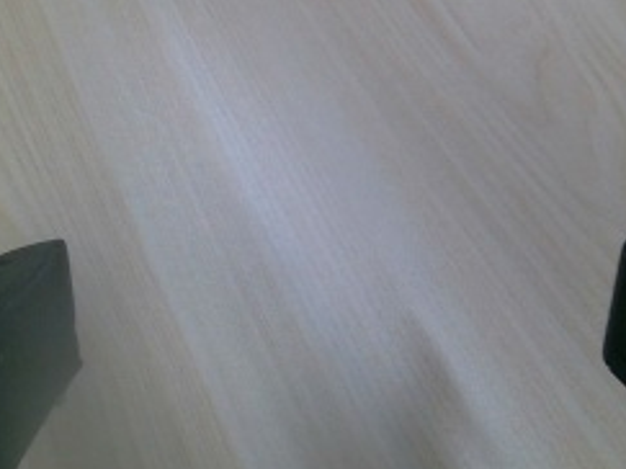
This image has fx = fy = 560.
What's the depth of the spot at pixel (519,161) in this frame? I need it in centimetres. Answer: 17.2 cm from the camera.
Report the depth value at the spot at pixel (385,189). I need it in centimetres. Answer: The camera is 16.6 cm from the spot at pixel (385,189).
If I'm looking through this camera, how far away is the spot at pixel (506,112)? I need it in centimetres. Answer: Looks like 17.7 cm.
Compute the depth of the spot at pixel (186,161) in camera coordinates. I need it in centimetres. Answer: It's 16.4 cm away.
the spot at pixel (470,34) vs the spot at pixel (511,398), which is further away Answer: That's the spot at pixel (470,34).
